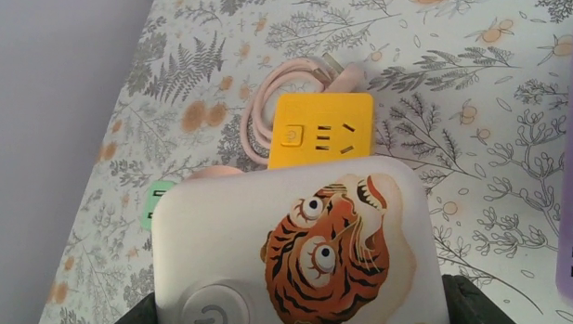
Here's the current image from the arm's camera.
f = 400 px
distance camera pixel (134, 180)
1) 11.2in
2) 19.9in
2
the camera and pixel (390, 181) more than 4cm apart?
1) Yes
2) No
1
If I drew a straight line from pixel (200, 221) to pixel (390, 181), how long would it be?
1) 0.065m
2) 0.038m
2
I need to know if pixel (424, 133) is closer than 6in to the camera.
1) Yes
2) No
2
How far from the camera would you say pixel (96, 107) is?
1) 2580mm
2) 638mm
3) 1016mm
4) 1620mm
2
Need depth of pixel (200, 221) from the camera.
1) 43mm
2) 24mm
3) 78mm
3
